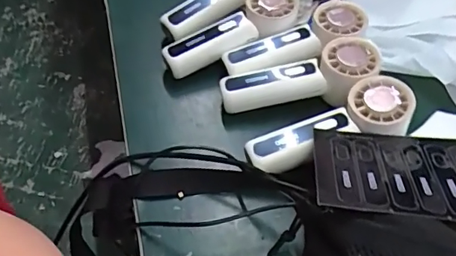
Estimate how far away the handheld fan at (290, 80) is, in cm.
47.7
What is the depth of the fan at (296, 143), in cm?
43.1
